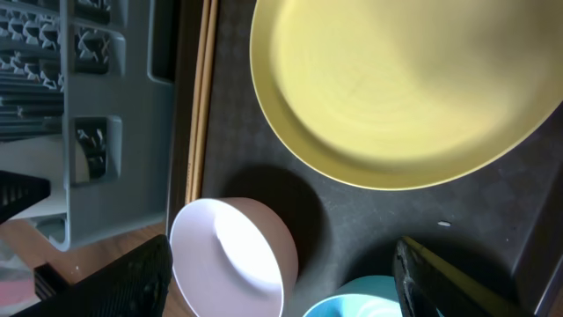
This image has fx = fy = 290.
- How far does the hand have to reach forward to get level with the bowl at (231, 240)? I need it in centimeters. Format: JSON
- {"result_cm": 14.6}
- What's the sideways correction so the jaws line up with the plate at (407, 86)? I need it in centimeters. Format: JSON Use signs: + is right.
- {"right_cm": 8.1}
- Tell me whether the bowl at (231, 240) sits left of the fingers. Format: JSON
- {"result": true}
